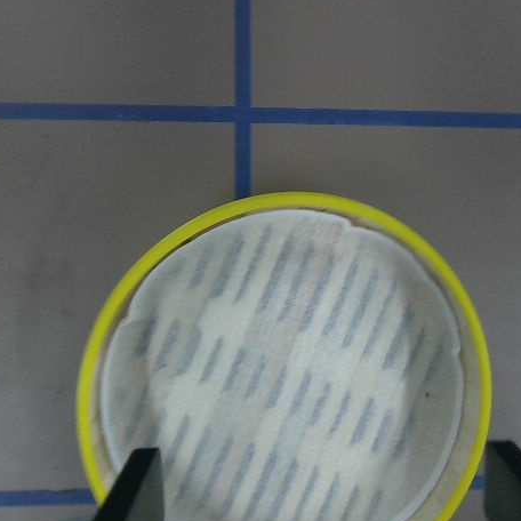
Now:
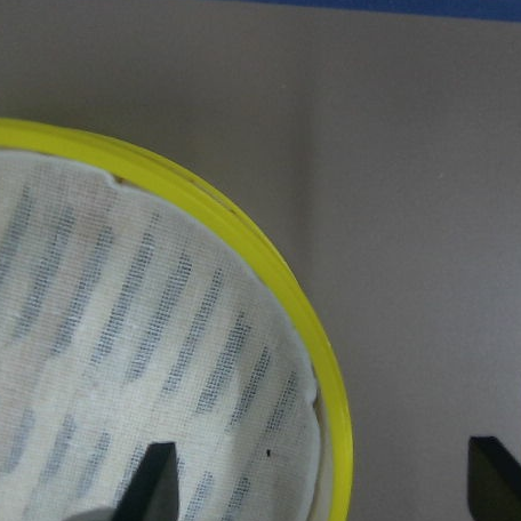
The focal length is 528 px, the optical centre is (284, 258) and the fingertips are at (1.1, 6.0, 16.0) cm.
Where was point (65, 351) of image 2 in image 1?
[308, 328]
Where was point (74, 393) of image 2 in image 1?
[313, 354]
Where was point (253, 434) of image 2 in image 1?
[417, 382]
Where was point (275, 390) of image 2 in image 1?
[430, 352]
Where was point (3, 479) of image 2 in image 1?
[269, 411]
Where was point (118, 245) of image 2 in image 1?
[340, 263]
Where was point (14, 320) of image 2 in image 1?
[280, 310]
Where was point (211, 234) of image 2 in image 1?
[399, 252]
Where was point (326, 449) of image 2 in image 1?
[468, 385]
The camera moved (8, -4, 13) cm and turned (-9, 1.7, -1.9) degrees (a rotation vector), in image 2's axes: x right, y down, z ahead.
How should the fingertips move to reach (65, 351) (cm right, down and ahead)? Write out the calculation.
Match in image 1: (308, 328)
Lens distortion: small
Without the rotation = (308, 328) rotated by (9, -1.7, 1.9) degrees = (291, 245)
Shift in x = 291 - 65 = 226 px
Pixels from centre = 291 - 284 = 7 px
Depth = (focal length · move right - pixels from centre · move ahead) / shift = (528 · 8 - 7 · 13) / 226 = (4224 - 91) / 226 = 4133 / 226 = 18.3 cm
Right of the camera = (x - centre x) · depth / focal length = (65 - 284) · 18.3 / 528 = -7.6 cm
Down from the camera = (y - centre y) · depth / focal length = (351 - 258) · 18.3 / 528 = 3.2 cm
Offset = (right, down, depth) - fingertips = (-7.6, 3.2, 18.3) - (1.1, 6.0, 16.0) = (-8.7, -2.8, 2.3) cm
Is that point where the fingertips would close? no
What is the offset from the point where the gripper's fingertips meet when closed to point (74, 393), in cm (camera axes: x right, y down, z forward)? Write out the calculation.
Match in image 1: (313, 354)
Lens distortion: small
Without the rotation = (313, 354) rotated by (9, -1.7, 1.9) degrees = (295, 271)
Shift in x = 295 - 74 = 221 px
Pixels from centre = 295 - 284 = 11 px
Depth = (focal length · move right - pixels from centre · move ahead) / shift = (528 · 8 - 11 · 13) / 221 = (4224 - 143) / 221 = 4081 / 221 = 18.5 cm
Right of the camera = (x - centre x) · depth / focal length = (74 - 284) · 18.5 / 528 = -7.4 cm
Down from the camera = (y - centre y) · depth / focal length = (393 - 258) · 18.5 / 528 = 4.7 cm
Offset = (right, down, depth) - fingertips = (-7.4, 4.7, 18.5) - (1.1, 6.0, 16.0) = (-8.5, -1.3, 2.5) cm
Is that point where the fingertips would close? no
